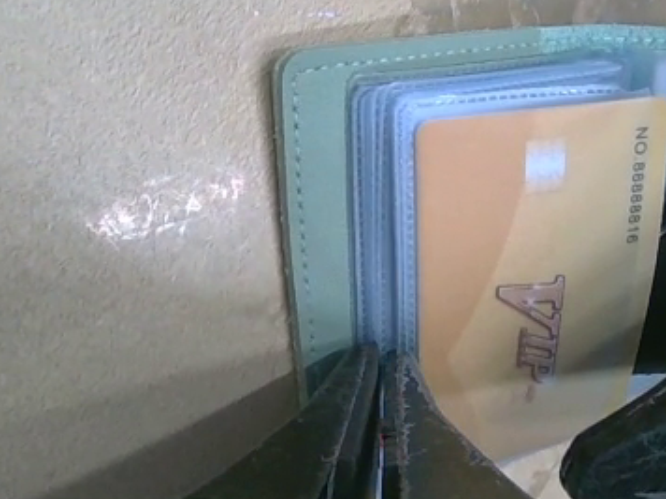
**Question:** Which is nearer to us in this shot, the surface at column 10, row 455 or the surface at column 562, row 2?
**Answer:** surface at column 10, row 455

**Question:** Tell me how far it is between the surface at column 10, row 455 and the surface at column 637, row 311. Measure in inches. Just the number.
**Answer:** 4.8

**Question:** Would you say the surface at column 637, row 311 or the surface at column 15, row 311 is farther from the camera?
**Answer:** surface at column 637, row 311

